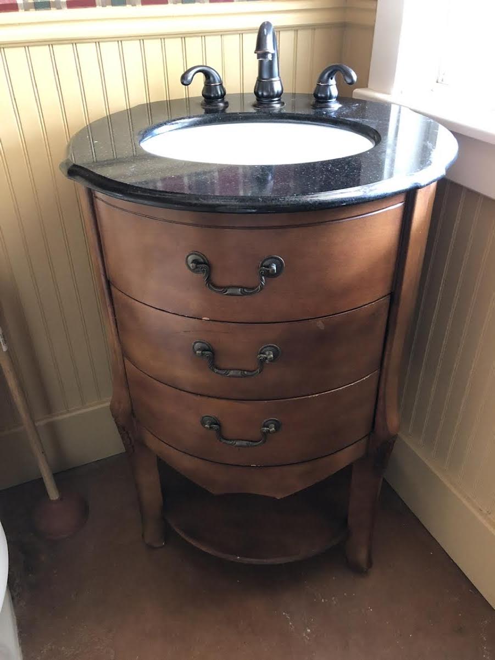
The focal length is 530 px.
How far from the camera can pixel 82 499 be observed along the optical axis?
1.30 metres

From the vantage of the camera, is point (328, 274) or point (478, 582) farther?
point (478, 582)

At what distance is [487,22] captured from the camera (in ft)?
3.13

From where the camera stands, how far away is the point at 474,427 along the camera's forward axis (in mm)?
1033

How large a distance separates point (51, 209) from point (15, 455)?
0.63 meters

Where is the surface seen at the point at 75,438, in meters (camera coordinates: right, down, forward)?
(-0.45, 0.28, 1.39)

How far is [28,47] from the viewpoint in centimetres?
95

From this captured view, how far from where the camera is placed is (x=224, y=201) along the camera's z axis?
0.60 meters

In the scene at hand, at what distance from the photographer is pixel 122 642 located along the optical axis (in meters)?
1.04

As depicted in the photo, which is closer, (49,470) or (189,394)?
(189,394)

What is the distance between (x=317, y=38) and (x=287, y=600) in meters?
1.20

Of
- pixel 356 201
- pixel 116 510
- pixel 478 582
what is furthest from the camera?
pixel 116 510

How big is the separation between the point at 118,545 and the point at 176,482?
0.62 ft

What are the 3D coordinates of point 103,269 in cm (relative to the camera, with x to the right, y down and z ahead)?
(-22, -9, 80)

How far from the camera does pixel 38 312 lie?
3.96 feet

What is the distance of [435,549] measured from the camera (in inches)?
46.9

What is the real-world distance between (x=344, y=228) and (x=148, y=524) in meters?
0.81

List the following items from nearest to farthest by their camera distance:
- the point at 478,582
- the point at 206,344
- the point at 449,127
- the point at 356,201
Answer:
the point at 356,201 → the point at 206,344 → the point at 449,127 → the point at 478,582

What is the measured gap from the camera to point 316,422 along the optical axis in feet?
2.70

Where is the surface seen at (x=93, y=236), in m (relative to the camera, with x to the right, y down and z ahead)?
(-0.23, -0.14, 0.78)

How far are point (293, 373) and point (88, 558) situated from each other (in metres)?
0.75

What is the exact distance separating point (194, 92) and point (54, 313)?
58 centimetres
